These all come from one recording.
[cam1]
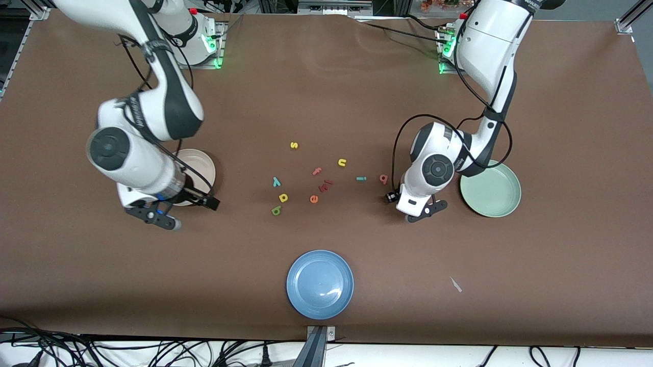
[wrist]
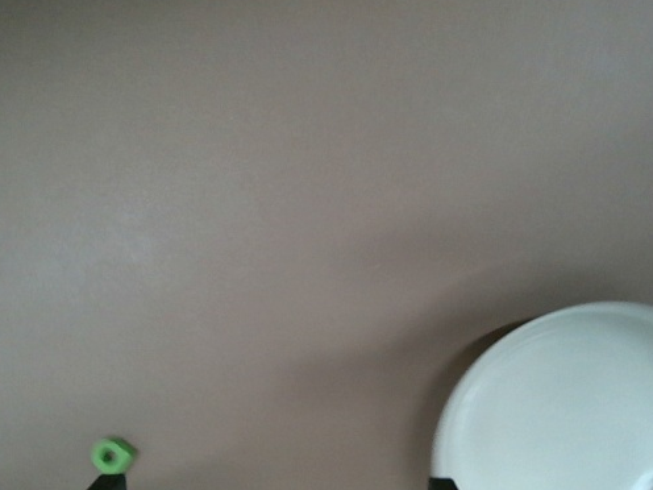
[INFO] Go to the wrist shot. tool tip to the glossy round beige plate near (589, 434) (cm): 26.4
